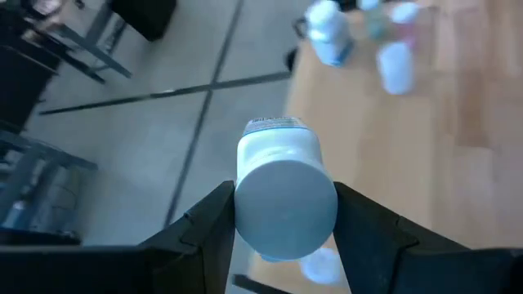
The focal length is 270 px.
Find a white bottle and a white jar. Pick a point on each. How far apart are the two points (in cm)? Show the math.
White bottle: pixel (328, 24), depth ~ 35.5 cm
White jar: pixel (286, 196), depth ~ 9.4 cm
Offset in the image plane ~ 20.2 cm
Depth offset = 35.5 - 9.4 = 26.1 cm
Total distance = sqrt(offset in the image plane**2 + depth offset**2) = sqrt(20.2**2 + 26.1**2) = 33.0 cm
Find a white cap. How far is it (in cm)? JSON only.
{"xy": [404, 19], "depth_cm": 32.7}
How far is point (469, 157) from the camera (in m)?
0.39
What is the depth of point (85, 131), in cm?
305.3
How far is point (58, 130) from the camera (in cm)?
347.1
